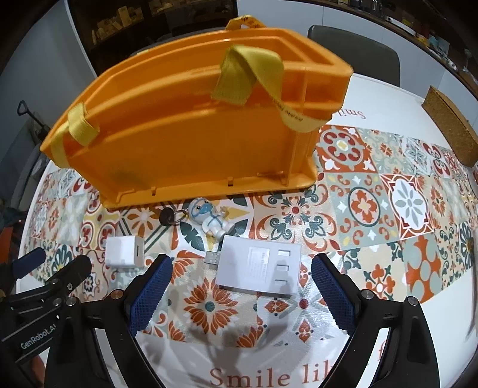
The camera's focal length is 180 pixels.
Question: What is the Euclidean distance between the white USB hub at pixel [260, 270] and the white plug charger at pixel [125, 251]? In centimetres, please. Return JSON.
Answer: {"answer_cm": 14.5}

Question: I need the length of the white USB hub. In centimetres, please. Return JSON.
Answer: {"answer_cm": 7.5}

